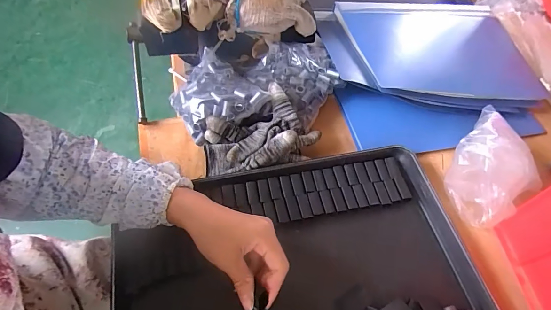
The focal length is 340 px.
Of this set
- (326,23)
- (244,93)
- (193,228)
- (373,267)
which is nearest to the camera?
(193,228)

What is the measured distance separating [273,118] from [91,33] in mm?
1571

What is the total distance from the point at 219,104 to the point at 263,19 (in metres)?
0.137

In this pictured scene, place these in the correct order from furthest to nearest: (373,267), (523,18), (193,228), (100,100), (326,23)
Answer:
(100,100), (523,18), (326,23), (373,267), (193,228)

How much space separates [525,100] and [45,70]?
5.699 ft

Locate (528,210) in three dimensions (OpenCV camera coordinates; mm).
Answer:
(283, 62, 381)

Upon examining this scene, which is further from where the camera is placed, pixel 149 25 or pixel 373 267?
pixel 149 25

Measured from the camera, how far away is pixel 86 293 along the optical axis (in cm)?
41.8

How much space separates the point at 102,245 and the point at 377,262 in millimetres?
375

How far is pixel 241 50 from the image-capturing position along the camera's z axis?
1.743 feet

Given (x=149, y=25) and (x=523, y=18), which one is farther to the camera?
(x=523, y=18)

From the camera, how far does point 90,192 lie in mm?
366

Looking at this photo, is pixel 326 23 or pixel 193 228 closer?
pixel 193 228

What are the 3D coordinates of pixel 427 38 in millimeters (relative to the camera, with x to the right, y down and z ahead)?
(276, -212, 619)

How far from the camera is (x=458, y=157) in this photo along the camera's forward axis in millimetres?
424

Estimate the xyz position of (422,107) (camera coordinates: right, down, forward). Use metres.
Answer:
(0.232, -0.074, 0.536)

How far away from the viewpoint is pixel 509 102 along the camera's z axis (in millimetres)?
547

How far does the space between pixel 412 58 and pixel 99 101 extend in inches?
51.42

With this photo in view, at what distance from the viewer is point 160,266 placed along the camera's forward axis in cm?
37.8

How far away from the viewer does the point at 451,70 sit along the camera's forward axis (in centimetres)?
60.8

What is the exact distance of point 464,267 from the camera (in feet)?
1.322

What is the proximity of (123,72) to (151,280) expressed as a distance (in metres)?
1.331

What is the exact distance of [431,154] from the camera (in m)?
0.503
